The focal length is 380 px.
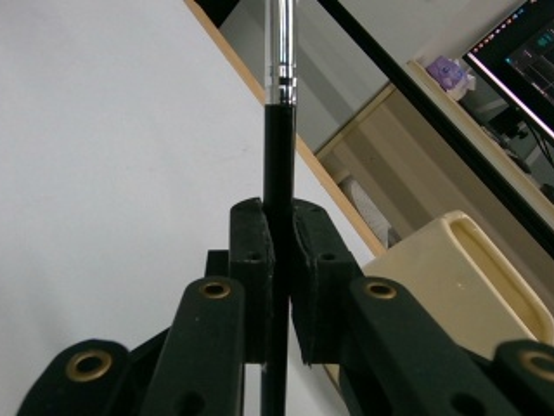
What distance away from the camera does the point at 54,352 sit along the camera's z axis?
0.135m

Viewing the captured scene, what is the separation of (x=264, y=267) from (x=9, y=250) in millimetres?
131

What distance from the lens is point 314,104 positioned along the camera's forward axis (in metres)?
1.513

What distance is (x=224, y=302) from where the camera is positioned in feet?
0.212

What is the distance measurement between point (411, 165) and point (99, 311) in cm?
133.5

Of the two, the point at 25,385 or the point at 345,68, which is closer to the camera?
the point at 25,385

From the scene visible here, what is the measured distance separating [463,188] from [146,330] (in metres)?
1.303

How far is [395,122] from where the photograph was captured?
4.492 feet

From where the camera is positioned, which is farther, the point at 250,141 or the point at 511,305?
the point at 250,141

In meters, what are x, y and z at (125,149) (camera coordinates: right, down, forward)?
(-0.097, -0.037, 0.234)

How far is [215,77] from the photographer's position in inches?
16.07

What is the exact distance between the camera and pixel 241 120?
383mm

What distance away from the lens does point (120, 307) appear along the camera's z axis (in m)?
0.165

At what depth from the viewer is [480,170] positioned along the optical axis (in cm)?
97.2

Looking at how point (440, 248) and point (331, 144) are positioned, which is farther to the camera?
point (331, 144)

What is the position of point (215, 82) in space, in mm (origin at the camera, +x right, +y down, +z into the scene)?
(-66, -135, 399)

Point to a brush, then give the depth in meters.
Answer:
[277, 163], 0.088 meters

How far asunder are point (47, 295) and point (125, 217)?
0.063m
